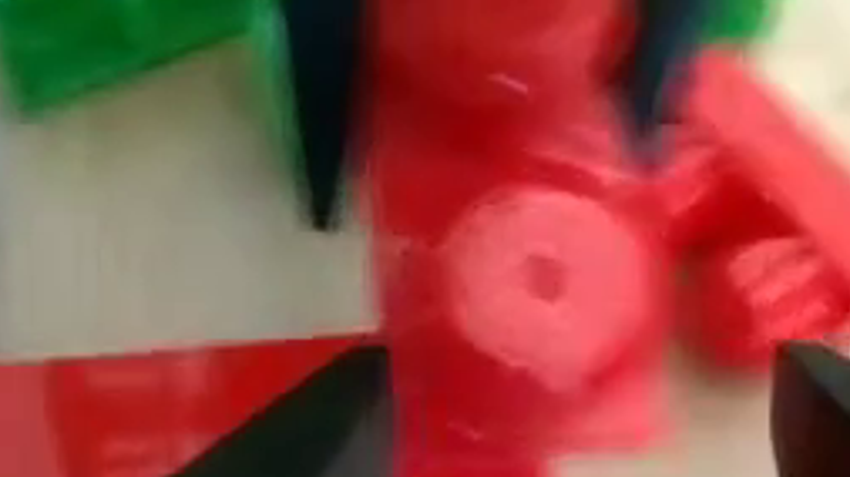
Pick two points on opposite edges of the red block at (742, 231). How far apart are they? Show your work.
Actual size ≈ 3.8 cm
Edges: (689, 284), (825, 149)
Apparent size = √((825 − 689)² + (284 − 149)²) = 192 px
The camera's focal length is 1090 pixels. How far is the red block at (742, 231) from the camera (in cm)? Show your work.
Distance from the camera = focal length × actual size / apparent size = 1090 × 3.8 / 192 = 21.6 cm
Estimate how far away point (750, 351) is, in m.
0.204
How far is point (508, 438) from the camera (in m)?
0.106
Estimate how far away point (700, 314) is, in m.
0.212
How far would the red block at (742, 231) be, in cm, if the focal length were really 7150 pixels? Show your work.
Distance from the camera = focal length × actual size / apparent size = 7150 × 3.8 / 192 = 141.5 cm
